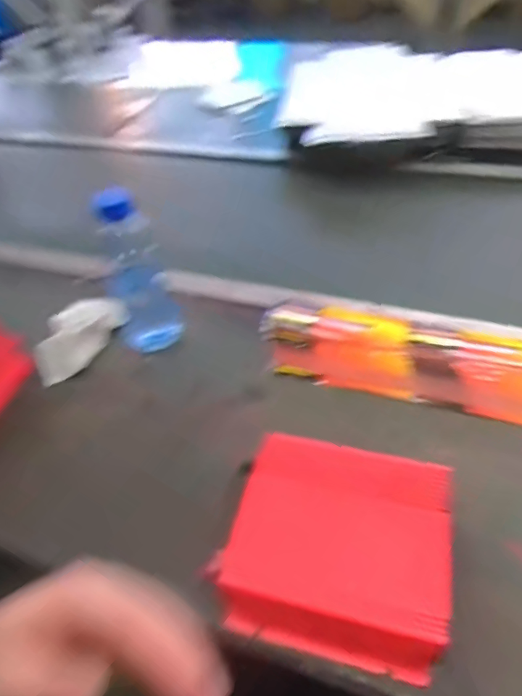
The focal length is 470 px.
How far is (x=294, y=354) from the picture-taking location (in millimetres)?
576

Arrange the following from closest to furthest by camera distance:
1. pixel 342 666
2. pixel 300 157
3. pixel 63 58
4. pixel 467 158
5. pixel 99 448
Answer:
pixel 342 666, pixel 99 448, pixel 467 158, pixel 300 157, pixel 63 58

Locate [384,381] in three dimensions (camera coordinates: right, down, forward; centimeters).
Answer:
(14.3, 3.9, 55.3)

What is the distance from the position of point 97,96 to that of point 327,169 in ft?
3.587

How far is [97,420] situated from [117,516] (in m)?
0.143

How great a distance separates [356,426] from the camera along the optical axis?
0.564 m

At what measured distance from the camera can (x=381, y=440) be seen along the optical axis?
55.6 cm

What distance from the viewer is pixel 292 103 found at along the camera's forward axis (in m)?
1.009

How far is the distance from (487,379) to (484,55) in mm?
934

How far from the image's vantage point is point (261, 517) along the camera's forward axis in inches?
15.82

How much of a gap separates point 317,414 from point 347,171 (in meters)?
0.604

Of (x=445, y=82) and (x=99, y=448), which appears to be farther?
(x=445, y=82)

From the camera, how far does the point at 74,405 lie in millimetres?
561

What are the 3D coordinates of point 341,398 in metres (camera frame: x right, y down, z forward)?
(0.096, 0.061, 0.567)

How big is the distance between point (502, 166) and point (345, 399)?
2.115 ft

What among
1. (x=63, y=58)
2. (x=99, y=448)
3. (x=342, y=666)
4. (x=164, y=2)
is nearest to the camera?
(x=342, y=666)

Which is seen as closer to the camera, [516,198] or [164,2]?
[516,198]

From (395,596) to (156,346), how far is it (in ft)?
1.340

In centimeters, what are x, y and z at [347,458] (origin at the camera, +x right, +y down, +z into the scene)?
(7.8, 9.9, 42.5)

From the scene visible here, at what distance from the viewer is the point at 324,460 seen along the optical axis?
0.426 metres

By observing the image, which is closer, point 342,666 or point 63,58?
point 342,666

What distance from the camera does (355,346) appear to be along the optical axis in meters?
0.570

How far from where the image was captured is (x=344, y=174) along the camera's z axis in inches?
38.03
